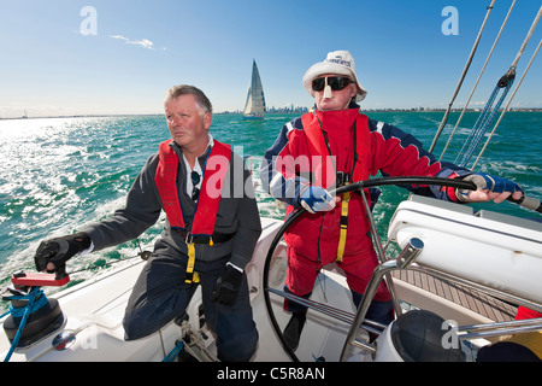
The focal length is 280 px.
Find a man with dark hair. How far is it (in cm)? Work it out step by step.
Pixel: (187, 230)
Edges: (180, 86), (221, 358)
Span in pixels = √((221 − 180)² + (358 − 86)²) = 275 px
Actual span ≈ 123.8 cm
Depth = focal length × actual span / span in pixels = 280 × 123.8 / 275 = 126.1 cm
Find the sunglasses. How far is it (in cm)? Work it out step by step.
Pixel: (330, 82)
Edges: (312, 85), (352, 81)
Span in pixels = √((352 − 312)² + (85 − 81)²) = 40 px
Actual span ≈ 17.7 cm
Depth = focal length × actual span / span in pixels = 280 × 17.7 / 40 = 123.9 cm
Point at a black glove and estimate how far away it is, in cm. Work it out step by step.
Pixel: (60, 251)
Edges: (36, 263), (88, 237)
Span in pixels = √((88 − 36)² + (263 − 237)²) = 58 px
Actual span ≈ 21.7 cm
Depth = focal length × actual span / span in pixels = 280 × 21.7 / 58 = 104.8 cm
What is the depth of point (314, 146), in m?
1.24
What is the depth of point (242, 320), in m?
1.20
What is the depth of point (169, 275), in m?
1.24
